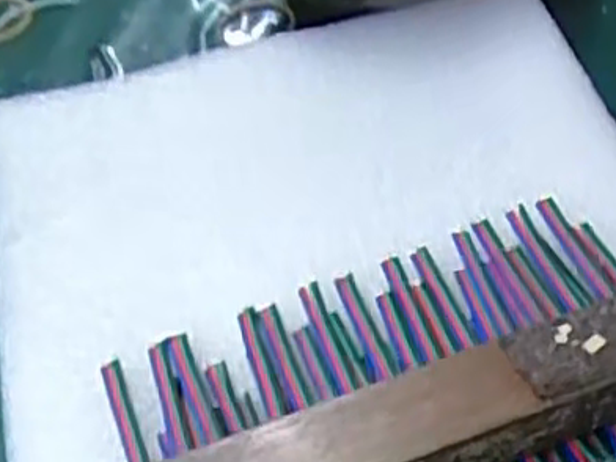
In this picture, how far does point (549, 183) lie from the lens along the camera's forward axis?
327 mm

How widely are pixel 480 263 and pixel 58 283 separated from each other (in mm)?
133

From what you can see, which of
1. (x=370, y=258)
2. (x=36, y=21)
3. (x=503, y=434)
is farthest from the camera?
(x=36, y=21)

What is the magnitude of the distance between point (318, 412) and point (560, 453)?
63mm

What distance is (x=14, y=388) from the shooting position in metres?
0.312

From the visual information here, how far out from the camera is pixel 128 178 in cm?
35.8

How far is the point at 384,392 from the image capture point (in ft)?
0.863

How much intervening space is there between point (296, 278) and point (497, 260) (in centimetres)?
6.2

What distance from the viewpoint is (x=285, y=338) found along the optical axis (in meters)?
0.308

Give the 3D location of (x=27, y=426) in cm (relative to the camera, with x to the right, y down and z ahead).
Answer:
(-7.9, 5.6, 30.2)

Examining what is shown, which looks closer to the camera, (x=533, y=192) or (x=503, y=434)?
(x=503, y=434)

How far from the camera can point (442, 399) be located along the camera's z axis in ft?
0.837

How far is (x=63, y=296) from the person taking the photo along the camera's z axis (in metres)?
0.332

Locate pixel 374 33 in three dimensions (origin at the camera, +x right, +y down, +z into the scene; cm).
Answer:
(2.6, -7.4, 39.7)

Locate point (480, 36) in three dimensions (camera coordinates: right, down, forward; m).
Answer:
(0.065, -0.073, 0.388)

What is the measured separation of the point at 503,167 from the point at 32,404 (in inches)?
6.49

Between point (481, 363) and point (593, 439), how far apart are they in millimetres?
35

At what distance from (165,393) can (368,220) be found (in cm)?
8.4

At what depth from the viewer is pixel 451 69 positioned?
37.7 centimetres

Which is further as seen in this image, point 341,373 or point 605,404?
point 341,373

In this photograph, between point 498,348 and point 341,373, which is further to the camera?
point 341,373

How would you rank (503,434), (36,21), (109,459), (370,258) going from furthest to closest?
(36,21), (370,258), (109,459), (503,434)

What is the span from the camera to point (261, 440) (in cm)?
25.8
